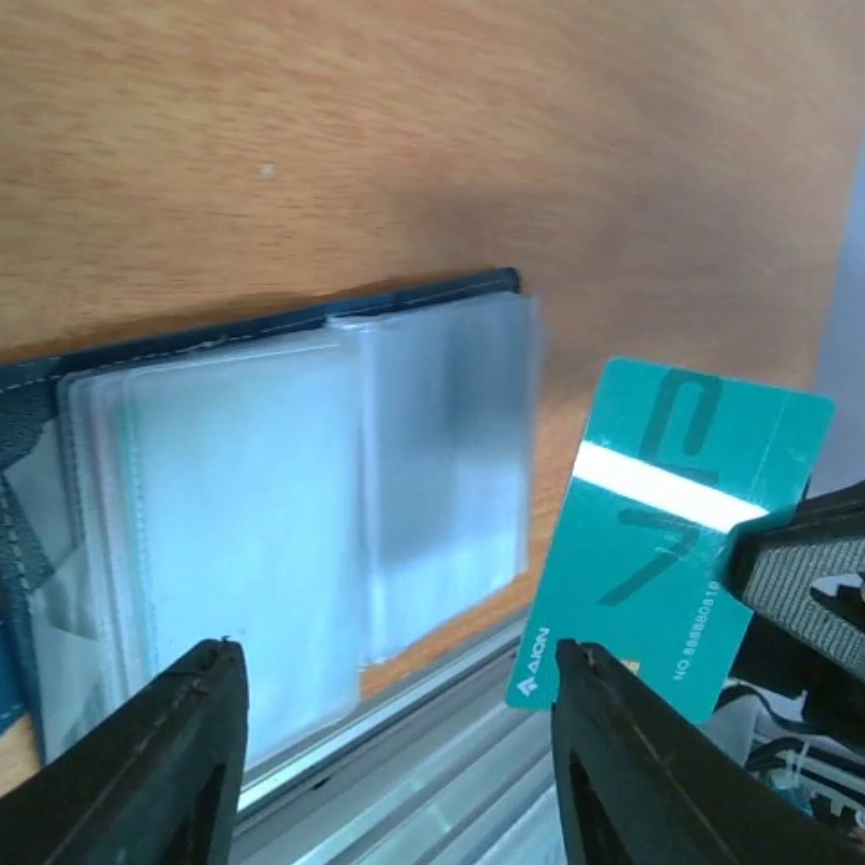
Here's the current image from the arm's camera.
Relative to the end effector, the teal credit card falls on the right.
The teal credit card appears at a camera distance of 15.3 cm.
